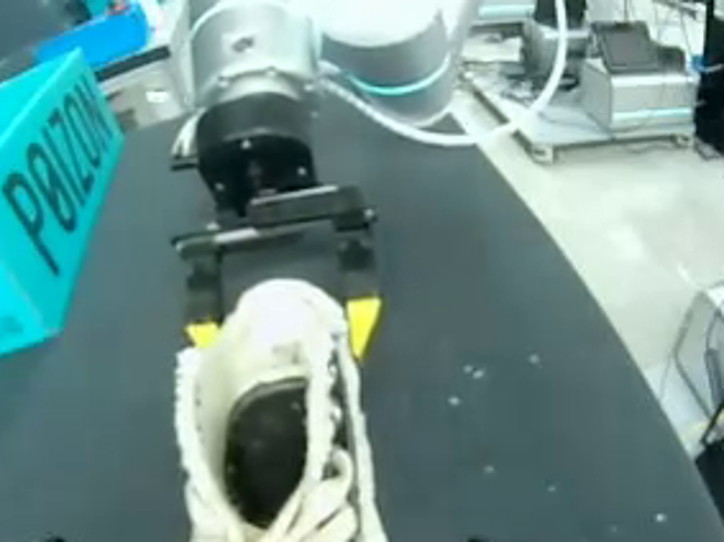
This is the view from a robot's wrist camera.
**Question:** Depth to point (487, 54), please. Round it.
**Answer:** ~2.7 meters

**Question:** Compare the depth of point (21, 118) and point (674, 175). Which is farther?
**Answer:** point (674, 175)

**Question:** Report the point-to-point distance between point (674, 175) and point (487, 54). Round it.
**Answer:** ~1.3 meters

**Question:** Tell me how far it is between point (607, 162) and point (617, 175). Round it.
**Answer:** ~0.1 meters

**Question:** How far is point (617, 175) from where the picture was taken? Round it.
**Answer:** ~1.7 meters

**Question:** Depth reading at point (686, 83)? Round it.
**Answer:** ~1.7 meters

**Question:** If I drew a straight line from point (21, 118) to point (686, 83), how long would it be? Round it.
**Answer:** ~2.1 meters

